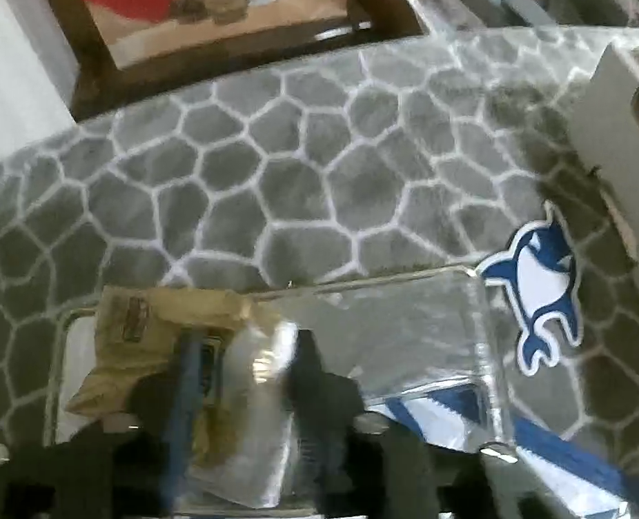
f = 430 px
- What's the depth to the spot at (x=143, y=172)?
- 182 millimetres
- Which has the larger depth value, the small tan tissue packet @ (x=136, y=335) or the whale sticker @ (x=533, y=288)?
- The whale sticker
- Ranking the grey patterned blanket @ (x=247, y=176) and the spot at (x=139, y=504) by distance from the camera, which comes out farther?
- The grey patterned blanket @ (x=247, y=176)
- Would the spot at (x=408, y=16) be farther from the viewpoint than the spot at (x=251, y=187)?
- Yes
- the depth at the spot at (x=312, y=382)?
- 96 millimetres
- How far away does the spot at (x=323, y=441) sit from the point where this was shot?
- 78 millimetres
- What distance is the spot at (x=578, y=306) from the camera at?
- 154 millimetres
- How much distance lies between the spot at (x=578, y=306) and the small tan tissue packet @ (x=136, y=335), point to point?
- 167 millimetres
